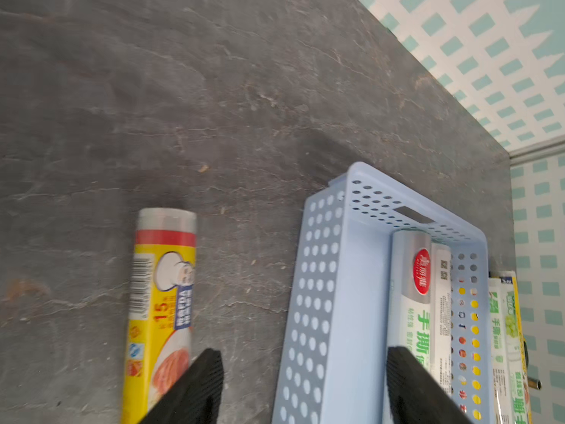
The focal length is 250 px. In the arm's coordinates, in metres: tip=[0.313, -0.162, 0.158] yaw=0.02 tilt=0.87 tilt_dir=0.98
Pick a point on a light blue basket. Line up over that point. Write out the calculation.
Light blue basket: pixel (336, 420)
Spot straight below the gripper: (202, 316)
Offset right in the image ~ 0.144 m
Offset up in the image ~ -0.109 m
Image right, in the arm's axes = (cos(yaw), sin(yaw)) = (cos(0.02), sin(0.02)) = (1.000, 0.020)
Image up, in the arm's axes = (-sin(yaw), cos(yaw)) = (-0.020, 1.000)
Move = offset right * image right + offset up * image up = 0.144 * (1.000, 0.020) + (-0.109) * (-0.020, 1.000) = (0.146, -0.106) m
New position = tip + move = (0.313, -0.162) + (0.146, -0.106) = (0.459, -0.268) m
Distance to move = sqrt(0.146**2 + (-0.106)**2) = 0.180 m
Lined up to begin with (within 0.02 m)? 0.180 >= 0.02, so no
